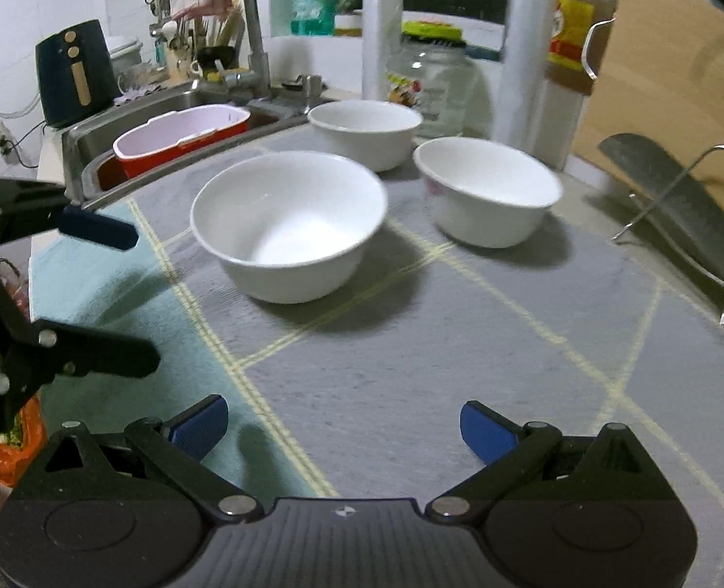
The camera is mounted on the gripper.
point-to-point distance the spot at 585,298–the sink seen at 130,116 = 38.9 in.
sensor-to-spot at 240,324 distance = 7.8 in.
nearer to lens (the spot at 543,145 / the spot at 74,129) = The spot at 543,145.
